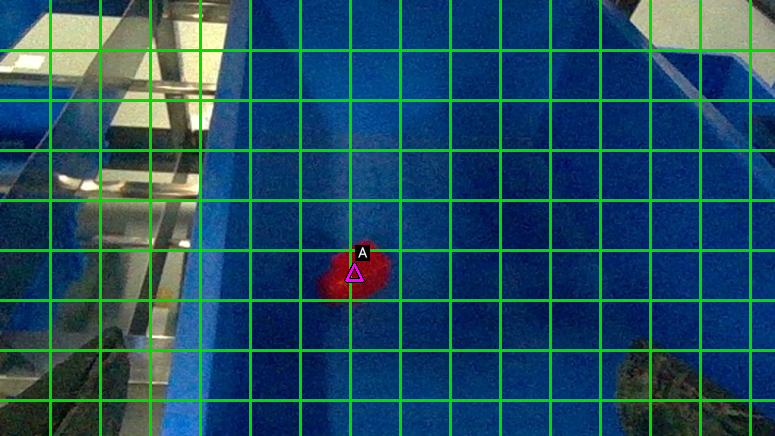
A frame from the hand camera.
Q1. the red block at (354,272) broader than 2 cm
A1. yes

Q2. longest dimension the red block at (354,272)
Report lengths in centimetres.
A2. 6.4 cm

